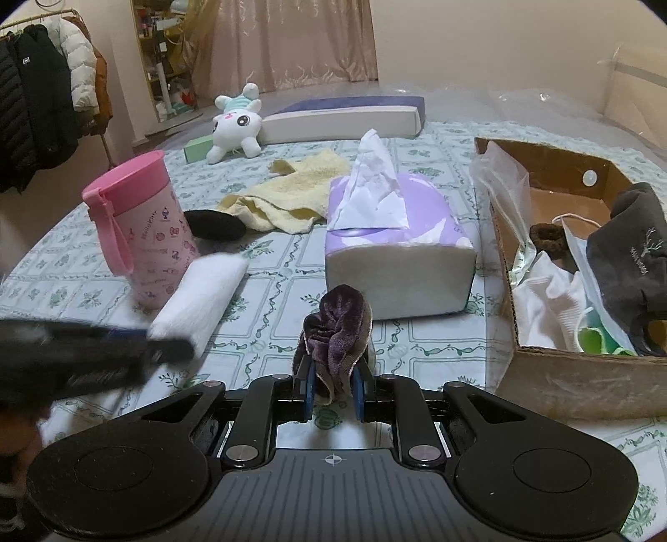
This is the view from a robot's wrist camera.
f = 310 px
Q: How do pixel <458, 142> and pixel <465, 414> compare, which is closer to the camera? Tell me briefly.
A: Pixel <465, 414> is nearer.
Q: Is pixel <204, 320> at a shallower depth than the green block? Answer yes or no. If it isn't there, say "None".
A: Yes.
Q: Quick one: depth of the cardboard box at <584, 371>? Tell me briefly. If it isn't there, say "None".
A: Maybe 11.1 centimeters.
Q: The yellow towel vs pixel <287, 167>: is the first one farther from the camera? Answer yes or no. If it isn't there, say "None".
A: No.
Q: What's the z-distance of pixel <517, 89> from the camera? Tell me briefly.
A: 104.8 centimeters from the camera.
